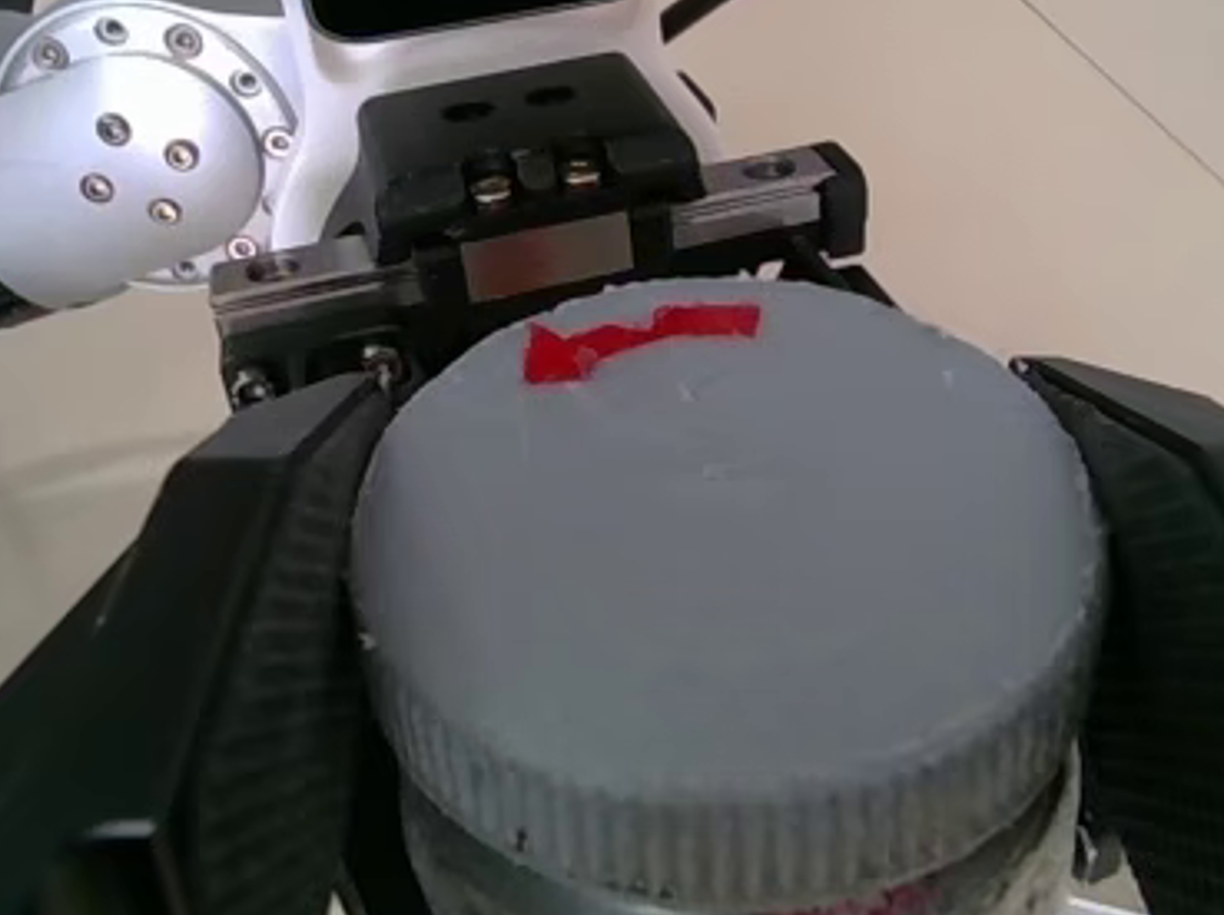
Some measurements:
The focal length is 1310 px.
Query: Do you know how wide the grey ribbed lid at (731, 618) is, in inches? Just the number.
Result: 1.7
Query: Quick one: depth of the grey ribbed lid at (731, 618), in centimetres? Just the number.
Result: 7.4
